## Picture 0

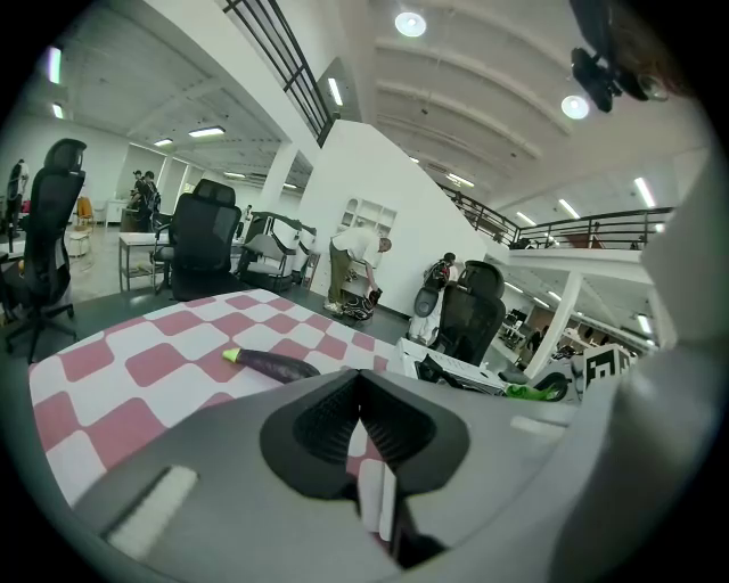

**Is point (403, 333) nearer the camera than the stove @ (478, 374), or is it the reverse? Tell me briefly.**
That would be the stove @ (478, 374).

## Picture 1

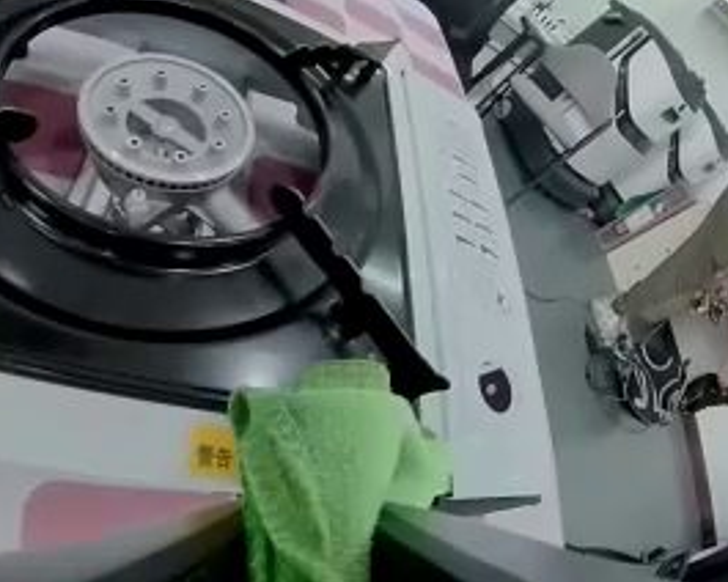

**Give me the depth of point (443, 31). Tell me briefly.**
Maybe 1467 mm.

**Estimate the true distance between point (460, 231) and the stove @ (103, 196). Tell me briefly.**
I'd say 158 mm.

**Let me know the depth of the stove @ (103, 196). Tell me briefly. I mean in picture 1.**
119 mm, roughly.

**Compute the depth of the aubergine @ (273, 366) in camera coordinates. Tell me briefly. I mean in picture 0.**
Approximately 224 mm.

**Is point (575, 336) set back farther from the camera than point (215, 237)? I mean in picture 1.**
yes

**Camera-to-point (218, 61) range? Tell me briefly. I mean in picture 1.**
Its depth is about 165 mm.

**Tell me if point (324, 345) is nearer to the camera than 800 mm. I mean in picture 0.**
yes

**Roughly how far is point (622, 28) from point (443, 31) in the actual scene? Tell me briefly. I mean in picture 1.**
Straight line: 1200 mm.

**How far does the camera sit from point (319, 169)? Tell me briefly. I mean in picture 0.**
Looks like 3104 mm.

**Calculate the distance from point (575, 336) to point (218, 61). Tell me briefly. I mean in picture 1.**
2149 mm

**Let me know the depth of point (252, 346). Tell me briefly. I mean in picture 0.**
273 mm or so.

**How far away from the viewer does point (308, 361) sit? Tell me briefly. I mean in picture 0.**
Close to 302 mm.

